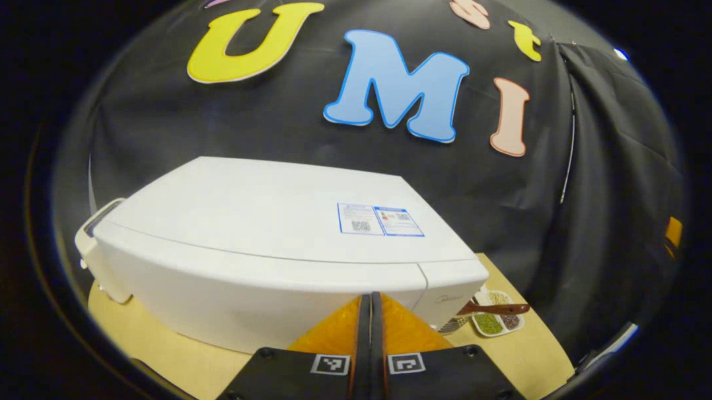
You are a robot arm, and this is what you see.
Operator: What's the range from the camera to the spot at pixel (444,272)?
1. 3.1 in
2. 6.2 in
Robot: 2. 6.2 in
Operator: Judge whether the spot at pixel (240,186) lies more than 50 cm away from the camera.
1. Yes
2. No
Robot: 2. No
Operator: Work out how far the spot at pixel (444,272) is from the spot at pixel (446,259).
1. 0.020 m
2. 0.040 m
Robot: 1. 0.020 m
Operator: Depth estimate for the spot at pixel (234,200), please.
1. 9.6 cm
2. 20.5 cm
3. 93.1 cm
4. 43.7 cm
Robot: 2. 20.5 cm
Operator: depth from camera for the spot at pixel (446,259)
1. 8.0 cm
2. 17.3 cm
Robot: 2. 17.3 cm
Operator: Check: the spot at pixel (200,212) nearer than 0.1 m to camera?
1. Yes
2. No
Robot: 2. No
